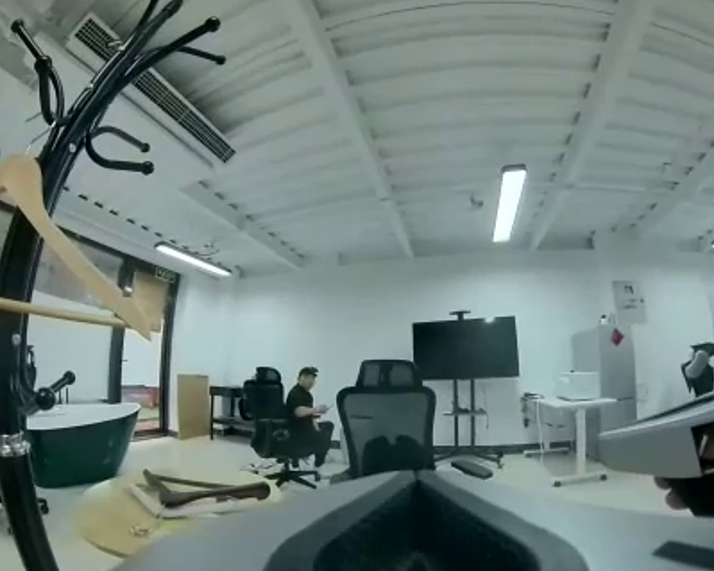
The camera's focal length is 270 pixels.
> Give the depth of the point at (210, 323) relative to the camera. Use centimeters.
~679.2 centimeters
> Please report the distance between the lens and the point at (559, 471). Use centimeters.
~263.4 centimeters
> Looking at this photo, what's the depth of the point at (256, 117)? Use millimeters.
~2877 millimeters
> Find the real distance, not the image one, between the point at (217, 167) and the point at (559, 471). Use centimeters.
~598.8 centimeters
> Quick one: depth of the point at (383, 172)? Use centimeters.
~352.5 centimeters
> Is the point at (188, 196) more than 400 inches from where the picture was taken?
no
